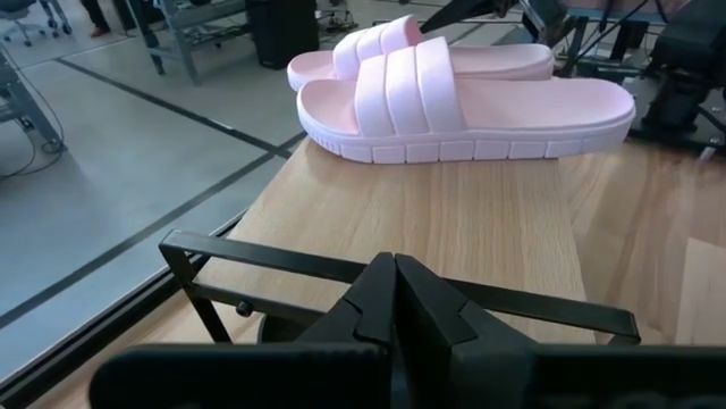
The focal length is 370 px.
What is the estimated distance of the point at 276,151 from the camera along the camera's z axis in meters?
2.265

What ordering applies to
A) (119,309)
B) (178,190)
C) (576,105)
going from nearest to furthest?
(576,105) < (119,309) < (178,190)

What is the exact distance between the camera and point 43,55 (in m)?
3.484

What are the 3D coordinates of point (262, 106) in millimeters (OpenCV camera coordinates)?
(-774, -760, 2757)

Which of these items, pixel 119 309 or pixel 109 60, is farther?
pixel 109 60

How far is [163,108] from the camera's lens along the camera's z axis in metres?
2.810

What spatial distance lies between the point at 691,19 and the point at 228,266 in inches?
25.28

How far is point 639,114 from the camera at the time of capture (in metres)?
0.564

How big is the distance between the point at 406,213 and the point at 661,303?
0.282 metres

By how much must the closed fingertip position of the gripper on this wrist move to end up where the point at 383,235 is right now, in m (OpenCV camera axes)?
(0.001, -0.002, 0.117)

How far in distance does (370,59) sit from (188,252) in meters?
0.198

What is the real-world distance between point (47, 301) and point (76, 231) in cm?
42.8

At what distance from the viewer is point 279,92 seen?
2.948 metres

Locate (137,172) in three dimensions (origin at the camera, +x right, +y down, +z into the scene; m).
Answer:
(-1.342, -0.208, 2.149)

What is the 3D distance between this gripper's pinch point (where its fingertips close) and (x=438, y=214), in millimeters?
132

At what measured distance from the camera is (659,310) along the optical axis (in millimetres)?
333

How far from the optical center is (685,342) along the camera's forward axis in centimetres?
30.8

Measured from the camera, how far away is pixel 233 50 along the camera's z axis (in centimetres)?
379.6

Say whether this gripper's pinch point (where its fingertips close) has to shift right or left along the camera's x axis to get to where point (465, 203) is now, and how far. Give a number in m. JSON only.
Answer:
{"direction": "right", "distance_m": 0.055}

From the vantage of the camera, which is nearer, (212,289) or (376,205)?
(212,289)

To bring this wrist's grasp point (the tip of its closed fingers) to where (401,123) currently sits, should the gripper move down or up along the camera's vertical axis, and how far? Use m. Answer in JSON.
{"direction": "up", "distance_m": 0.075}

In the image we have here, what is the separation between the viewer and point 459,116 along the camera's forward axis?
0.241 meters

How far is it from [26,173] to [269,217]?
2780mm

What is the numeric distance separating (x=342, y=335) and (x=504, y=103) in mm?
266

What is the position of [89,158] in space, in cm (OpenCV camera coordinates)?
(-173.5, -30.7, 228.1)

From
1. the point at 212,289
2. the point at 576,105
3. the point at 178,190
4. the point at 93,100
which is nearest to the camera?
the point at 212,289
